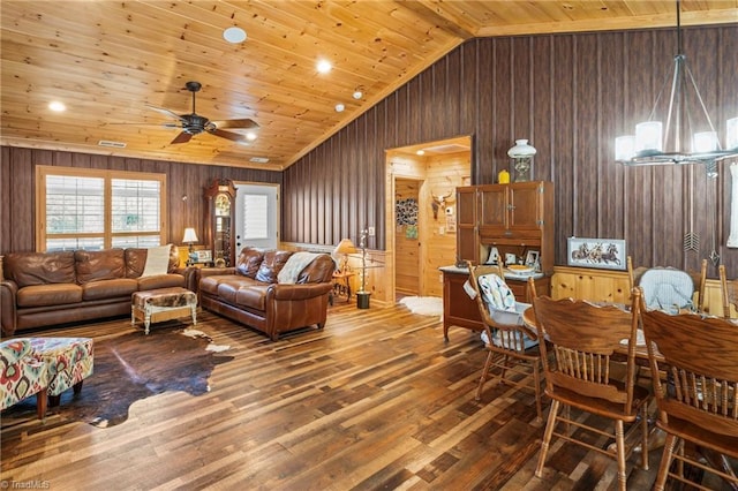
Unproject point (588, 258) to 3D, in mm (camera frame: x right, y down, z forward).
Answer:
(2459, 148, 4637)

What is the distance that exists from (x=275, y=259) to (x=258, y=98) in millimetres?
2395

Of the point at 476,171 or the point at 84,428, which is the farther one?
the point at 476,171

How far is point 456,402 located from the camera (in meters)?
3.31

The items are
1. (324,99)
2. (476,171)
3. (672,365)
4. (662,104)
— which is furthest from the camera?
(324,99)

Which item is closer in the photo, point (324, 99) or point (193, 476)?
point (193, 476)

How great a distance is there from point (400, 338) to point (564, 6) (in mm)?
4054

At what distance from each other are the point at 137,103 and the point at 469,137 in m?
4.54

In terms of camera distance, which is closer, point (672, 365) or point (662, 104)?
point (672, 365)

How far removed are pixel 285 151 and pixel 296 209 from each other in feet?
4.05

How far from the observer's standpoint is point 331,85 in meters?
6.20

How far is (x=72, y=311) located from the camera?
218 inches

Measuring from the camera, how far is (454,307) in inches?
198

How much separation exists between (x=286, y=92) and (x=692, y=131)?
4960mm

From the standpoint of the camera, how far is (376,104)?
700 cm

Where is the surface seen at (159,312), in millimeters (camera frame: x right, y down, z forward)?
(-2703, 871, 5348)

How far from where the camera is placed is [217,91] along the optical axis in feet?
18.6

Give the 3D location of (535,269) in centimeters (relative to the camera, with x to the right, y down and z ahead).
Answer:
(194, 27, 481)

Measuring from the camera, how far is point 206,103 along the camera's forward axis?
5.92 metres

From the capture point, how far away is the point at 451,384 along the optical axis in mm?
3670

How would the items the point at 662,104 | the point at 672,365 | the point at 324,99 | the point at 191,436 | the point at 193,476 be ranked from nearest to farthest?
the point at 672,365
the point at 193,476
the point at 191,436
the point at 662,104
the point at 324,99

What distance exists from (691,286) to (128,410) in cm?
454

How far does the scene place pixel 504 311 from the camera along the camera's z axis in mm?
3311
